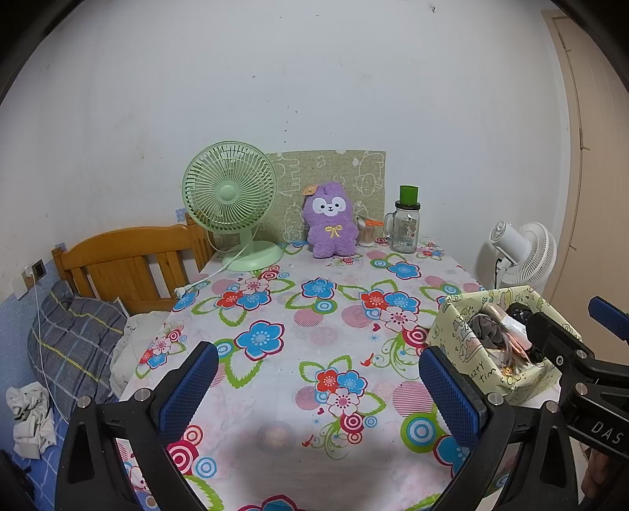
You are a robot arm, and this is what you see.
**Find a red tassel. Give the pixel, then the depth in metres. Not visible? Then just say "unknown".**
unknown

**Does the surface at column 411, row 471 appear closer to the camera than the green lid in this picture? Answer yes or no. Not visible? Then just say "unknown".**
Yes

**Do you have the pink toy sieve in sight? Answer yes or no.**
No

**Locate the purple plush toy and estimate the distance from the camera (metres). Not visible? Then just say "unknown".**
column 331, row 225, 0.632 meters

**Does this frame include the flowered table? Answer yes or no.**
Yes

